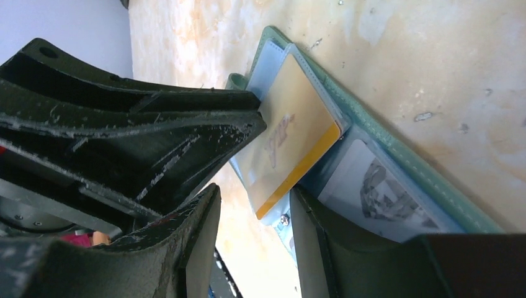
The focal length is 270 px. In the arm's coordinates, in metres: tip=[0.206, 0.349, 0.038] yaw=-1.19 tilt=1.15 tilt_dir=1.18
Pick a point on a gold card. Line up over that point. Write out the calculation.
Gold card: at (278, 158)
Where the gripper would land: (267, 185)
Offset right in the picture ≈ 0.009 m
Offset up in the picture ≈ 0.018 m
Picture right, in the arm's axes = (cos(yaw), sin(yaw)) = (cos(-1.19), sin(-1.19)) = (0.372, -0.928)
Picture up, in the arm's axes = (-sin(yaw), cos(yaw)) = (0.928, 0.372)
Move = offset right × picture right + offset up × picture up = 0.009 × (0.372, -0.928) + 0.018 × (0.928, 0.372) = (0.020, -0.002) m
New position = tip + move = (0.206, 0.349) + (0.020, -0.002) = (0.226, 0.347) m
Length of the move = √(0.020² + (-0.002)²) = 0.02010 m
Lined up to begin with (within 0.02 m)? 0.02010 ≥ 0.02, so no
